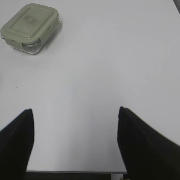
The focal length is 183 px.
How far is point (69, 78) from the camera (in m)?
0.416
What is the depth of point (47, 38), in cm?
45.2
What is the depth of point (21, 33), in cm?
42.3
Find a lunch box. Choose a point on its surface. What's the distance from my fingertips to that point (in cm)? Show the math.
Where the fingertips would meet: pixel (75, 121), depth ≈ 12.1 cm
Lunch box: pixel (29, 27), depth ≈ 43.4 cm
Forward = object depth - fingertip depth = 43.4 - 12.1 = 31.3 cm
Right of the fingertips ≈ -11.0 cm
Down from the fingertips ≈ -15.6 cm
Total distance = √(forward² + right² + down²) = √(31.3² + (-11.0)² + (-15.6)²) = 36.7 cm
